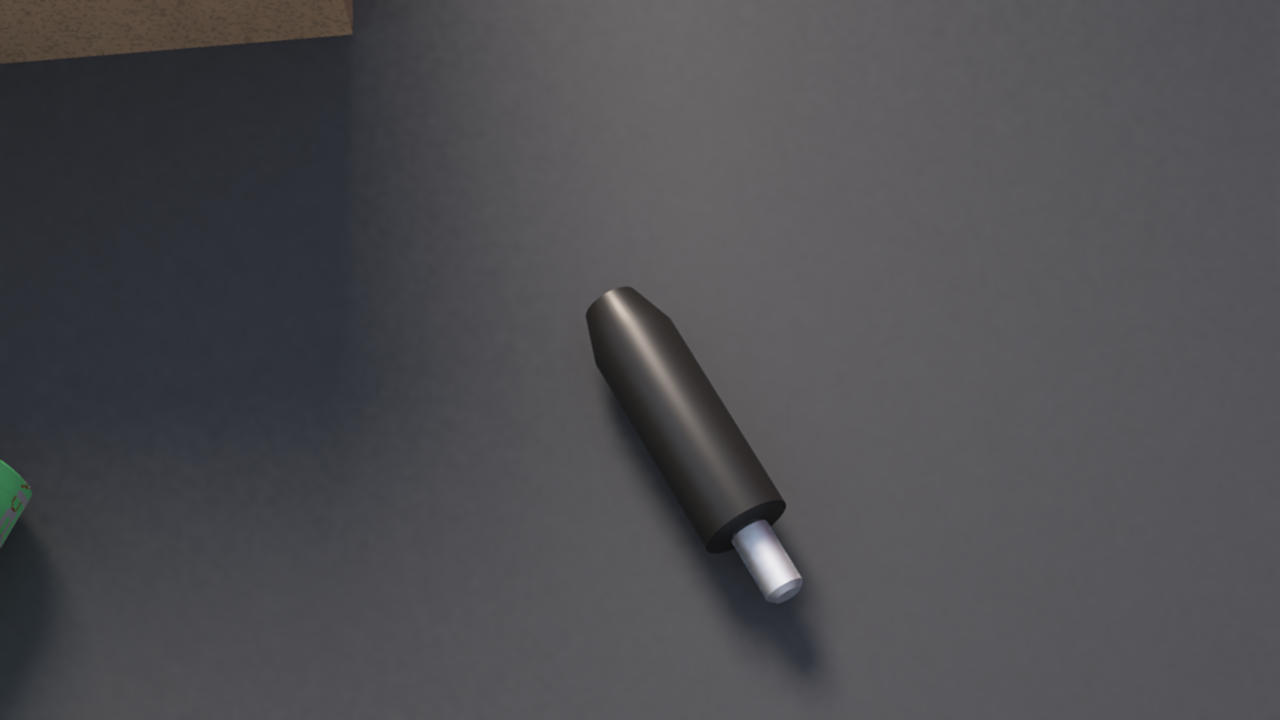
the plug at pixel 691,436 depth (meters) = 0.258
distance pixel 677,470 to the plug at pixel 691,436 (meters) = 0.005
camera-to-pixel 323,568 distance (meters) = 0.264
